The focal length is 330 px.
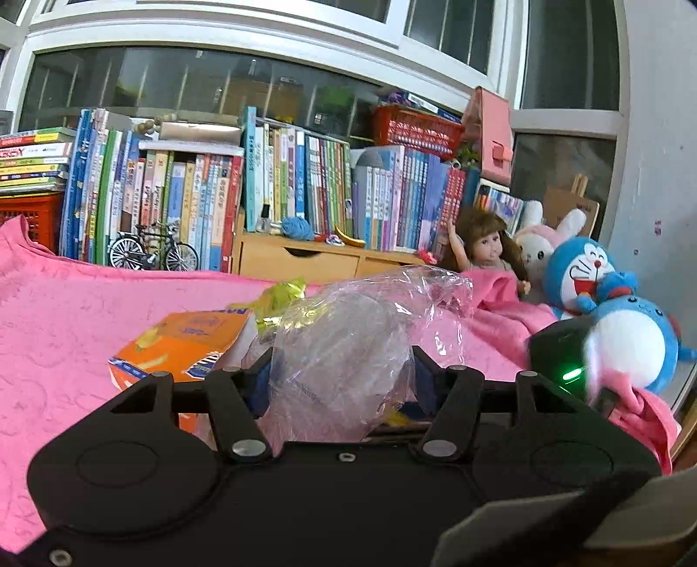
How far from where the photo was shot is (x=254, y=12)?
1.742 feet

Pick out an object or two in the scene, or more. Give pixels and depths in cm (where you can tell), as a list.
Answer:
- doll (484, 248): 60.6 cm
- orange carton (183, 344)
- model bicycle (153, 257): 51.0 cm
- yellow-green snack bag (279, 297)
- clear plastic bag (348, 344)
- blue plush toy (610, 314): 38.6 cm

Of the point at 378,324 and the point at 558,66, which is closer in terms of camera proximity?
the point at 378,324

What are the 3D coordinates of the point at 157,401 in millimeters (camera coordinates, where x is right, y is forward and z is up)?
(-51, 73, -34)

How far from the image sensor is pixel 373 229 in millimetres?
655

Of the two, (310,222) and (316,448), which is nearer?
(316,448)

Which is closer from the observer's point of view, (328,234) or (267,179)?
(267,179)

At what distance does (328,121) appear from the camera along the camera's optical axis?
80.5 cm

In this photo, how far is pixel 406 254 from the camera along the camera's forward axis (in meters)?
0.690

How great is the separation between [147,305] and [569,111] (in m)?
0.990

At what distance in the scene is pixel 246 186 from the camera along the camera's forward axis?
1.865 feet

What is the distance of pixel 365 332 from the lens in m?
0.139

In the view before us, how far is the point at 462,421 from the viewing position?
0.068 meters

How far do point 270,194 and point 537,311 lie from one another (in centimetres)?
53.0

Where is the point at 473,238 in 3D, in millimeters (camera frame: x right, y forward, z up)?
(251, 609, 74)

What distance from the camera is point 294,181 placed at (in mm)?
618

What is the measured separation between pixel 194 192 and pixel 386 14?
2.113 feet

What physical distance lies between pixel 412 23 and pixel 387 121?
373 millimetres
